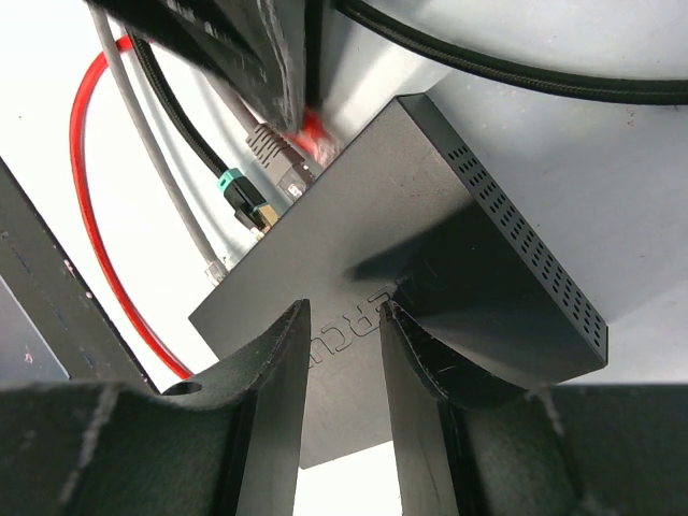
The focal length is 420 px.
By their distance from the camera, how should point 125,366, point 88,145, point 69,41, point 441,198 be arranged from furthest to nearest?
point 125,366 → point 88,145 → point 69,41 → point 441,198

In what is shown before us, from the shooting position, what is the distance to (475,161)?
14.0 cm

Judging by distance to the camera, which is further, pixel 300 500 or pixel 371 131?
pixel 300 500

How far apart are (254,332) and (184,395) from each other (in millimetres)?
130

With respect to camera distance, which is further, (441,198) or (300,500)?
(300,500)

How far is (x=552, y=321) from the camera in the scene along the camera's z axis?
124 mm

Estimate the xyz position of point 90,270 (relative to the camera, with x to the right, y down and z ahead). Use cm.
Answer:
(-19.1, 0.7, 30.9)

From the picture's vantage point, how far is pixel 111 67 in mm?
203

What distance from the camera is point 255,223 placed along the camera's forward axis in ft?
0.59

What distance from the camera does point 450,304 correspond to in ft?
0.46

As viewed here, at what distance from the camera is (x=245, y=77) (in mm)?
131

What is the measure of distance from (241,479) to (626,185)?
0.420ft

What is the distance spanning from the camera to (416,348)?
97 mm

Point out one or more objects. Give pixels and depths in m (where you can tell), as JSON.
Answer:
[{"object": "teal-collared plug", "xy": [242, 194], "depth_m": 0.182}, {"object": "grey plug", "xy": [274, 151], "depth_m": 0.163}, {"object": "red cable", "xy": [75, 161]}]

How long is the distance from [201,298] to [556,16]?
0.22 metres

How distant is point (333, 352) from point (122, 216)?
175mm

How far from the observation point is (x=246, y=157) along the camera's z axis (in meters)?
0.19

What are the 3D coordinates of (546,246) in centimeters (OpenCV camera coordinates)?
(6.6, -0.5, 14.0)
